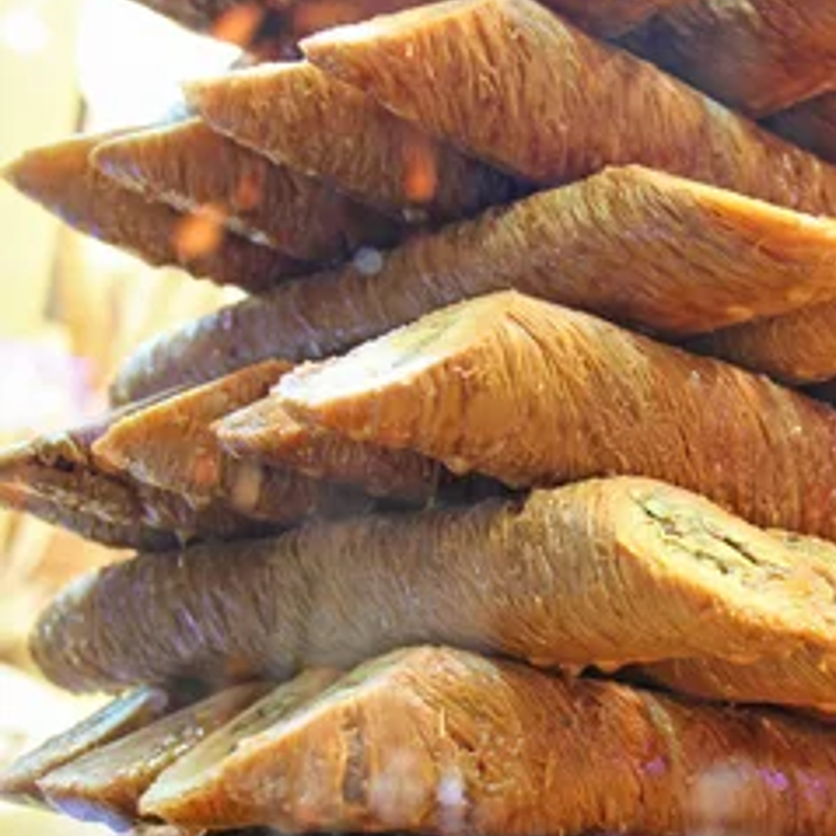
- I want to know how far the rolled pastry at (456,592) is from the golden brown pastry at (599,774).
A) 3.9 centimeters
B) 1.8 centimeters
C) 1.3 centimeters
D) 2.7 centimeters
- A
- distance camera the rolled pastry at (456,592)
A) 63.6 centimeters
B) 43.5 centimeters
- B
